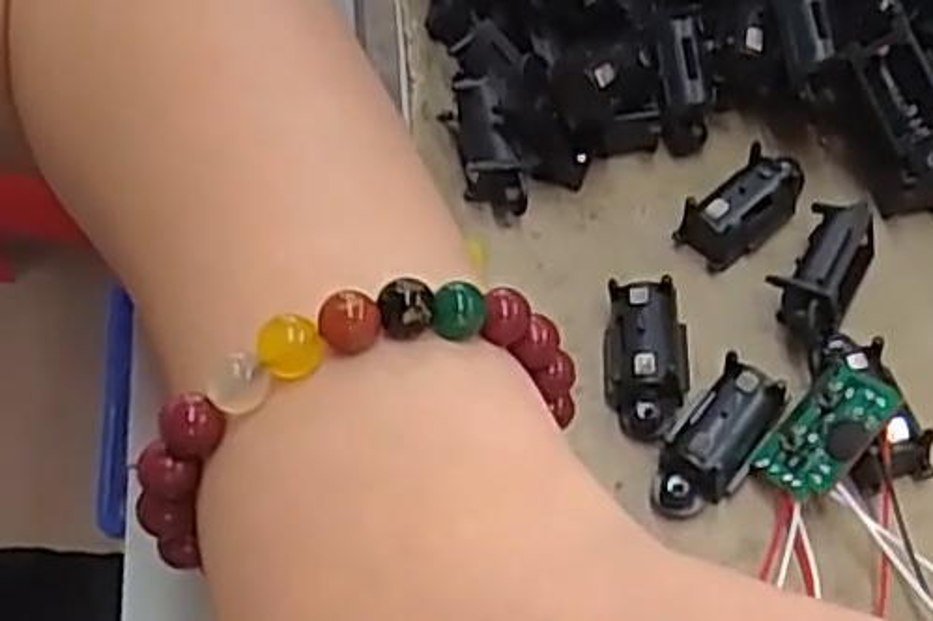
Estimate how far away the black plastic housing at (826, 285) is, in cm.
25.0
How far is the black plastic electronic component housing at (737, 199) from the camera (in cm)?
26.4
